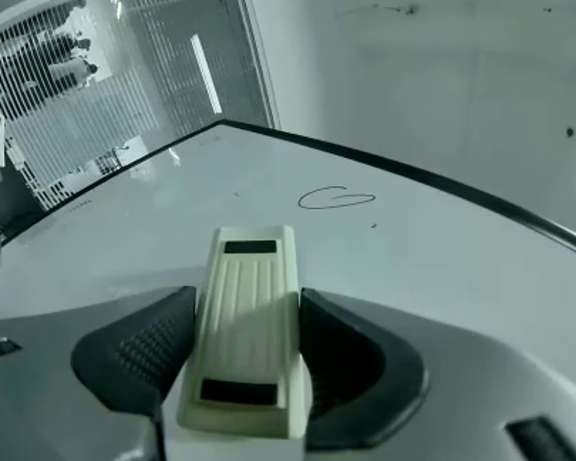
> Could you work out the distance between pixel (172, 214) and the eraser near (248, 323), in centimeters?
About 17.4 cm
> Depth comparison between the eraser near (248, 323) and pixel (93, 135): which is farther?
Pixel (93, 135)
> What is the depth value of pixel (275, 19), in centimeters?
About 92.6 cm
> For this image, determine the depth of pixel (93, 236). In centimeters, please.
About 20.7 cm
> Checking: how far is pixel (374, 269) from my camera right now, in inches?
About 6.0 in
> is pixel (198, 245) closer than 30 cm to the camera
Yes
